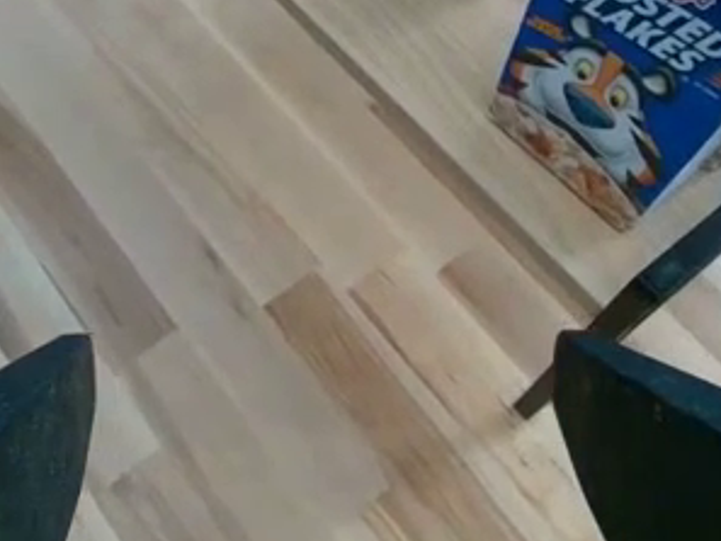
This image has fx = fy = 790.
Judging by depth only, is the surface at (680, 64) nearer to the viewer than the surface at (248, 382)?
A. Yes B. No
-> A
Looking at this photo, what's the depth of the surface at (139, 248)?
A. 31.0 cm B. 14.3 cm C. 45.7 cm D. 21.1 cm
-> C
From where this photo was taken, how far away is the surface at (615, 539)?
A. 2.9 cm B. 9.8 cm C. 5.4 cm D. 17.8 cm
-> B
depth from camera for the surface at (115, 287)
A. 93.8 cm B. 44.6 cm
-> B
